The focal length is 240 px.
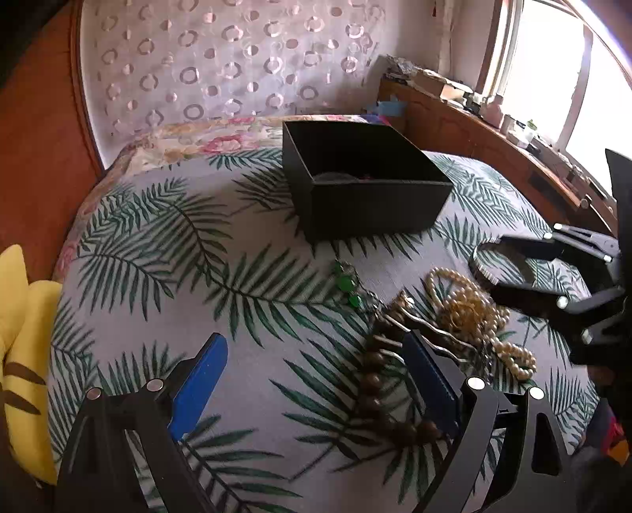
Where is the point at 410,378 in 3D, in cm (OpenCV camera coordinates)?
(6.0, 6.9, 13.4)

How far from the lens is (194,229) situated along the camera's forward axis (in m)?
0.191

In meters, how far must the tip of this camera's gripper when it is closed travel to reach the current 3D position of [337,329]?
0.025

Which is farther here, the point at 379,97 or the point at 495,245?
the point at 379,97

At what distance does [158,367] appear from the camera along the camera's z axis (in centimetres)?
12.0

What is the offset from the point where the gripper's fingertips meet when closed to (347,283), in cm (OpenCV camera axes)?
(2.3, -2.5, 3.9)

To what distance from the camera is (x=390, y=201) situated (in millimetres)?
173

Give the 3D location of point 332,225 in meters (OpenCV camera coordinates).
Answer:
(0.013, -0.033, 0.180)

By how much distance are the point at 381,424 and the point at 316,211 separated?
141mm

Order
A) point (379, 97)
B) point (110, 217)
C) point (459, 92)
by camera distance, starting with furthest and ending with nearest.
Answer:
point (379, 97), point (459, 92), point (110, 217)

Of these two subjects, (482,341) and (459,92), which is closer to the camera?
(482,341)

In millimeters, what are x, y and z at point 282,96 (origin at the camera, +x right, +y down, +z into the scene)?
(-267, -1392, 1591)

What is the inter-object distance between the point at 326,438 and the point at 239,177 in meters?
0.250

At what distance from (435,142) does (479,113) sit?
447 millimetres

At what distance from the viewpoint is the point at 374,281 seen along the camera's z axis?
176 mm

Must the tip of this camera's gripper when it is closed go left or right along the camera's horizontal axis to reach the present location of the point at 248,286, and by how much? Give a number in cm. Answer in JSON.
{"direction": "left", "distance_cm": 4.6}

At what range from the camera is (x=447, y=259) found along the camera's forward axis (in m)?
0.199

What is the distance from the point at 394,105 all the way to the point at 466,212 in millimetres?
1732

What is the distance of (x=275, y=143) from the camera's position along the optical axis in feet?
3.019

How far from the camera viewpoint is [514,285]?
4.22 inches

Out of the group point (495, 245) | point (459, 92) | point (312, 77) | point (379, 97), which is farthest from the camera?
point (379, 97)

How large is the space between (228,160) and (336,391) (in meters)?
0.274

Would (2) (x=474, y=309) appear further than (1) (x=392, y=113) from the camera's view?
No

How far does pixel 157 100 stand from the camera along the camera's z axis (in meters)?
1.208

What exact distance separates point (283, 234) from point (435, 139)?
1.699 meters

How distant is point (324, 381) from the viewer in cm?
13.0

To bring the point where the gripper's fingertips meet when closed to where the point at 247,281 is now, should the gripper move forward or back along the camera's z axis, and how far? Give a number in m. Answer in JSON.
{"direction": "forward", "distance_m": 0.035}
